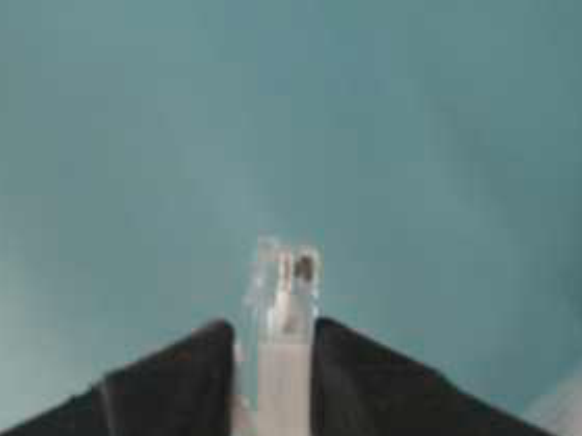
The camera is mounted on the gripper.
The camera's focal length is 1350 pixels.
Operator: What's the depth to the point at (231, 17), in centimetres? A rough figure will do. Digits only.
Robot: 23
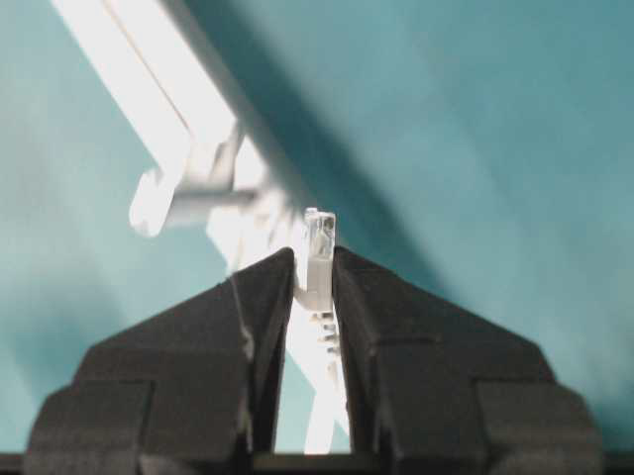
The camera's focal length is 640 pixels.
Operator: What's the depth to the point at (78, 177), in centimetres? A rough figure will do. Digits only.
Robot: 28
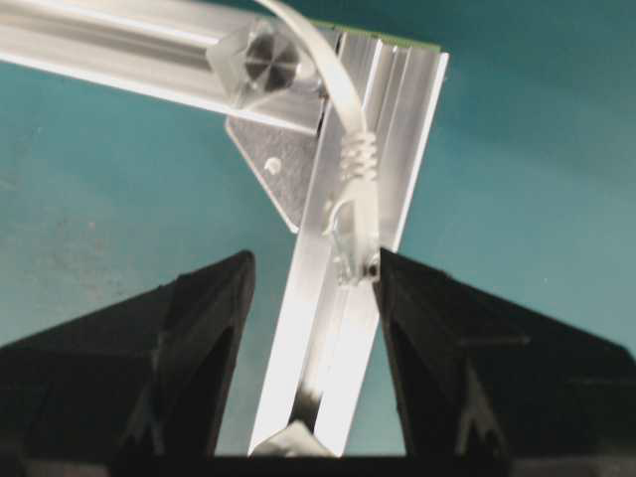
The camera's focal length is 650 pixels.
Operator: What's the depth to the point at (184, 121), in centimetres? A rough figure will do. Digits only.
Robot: 22
